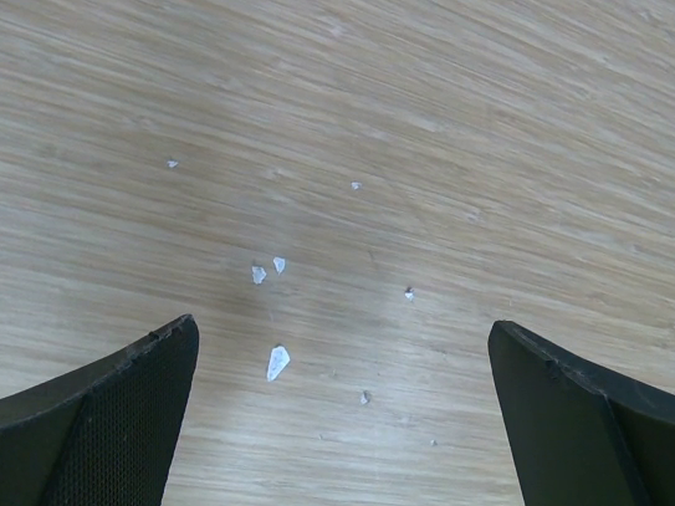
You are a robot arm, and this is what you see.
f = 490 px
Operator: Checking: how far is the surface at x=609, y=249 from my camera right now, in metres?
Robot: 0.27 m
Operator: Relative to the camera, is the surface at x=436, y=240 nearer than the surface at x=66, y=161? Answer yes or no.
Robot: No
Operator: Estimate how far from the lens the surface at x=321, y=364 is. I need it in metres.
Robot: 0.23 m
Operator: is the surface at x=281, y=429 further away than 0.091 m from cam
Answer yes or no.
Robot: Yes
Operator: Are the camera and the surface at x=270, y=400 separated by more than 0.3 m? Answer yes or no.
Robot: No
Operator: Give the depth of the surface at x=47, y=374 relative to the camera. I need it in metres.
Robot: 0.20 m
